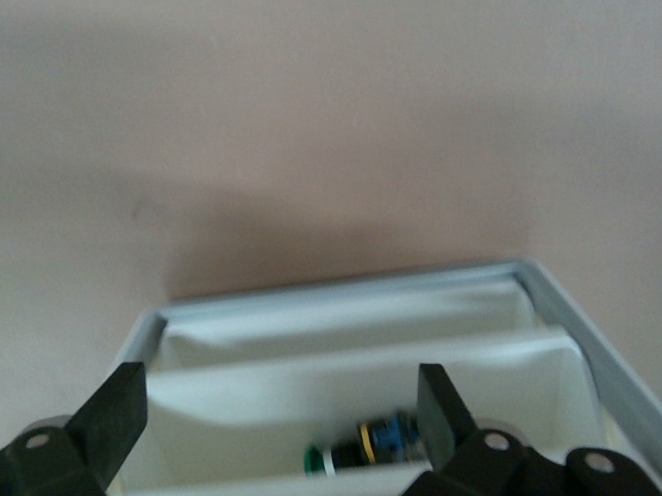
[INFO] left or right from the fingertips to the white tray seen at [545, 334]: Right.
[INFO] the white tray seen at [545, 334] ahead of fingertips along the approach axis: 3.7 inches.
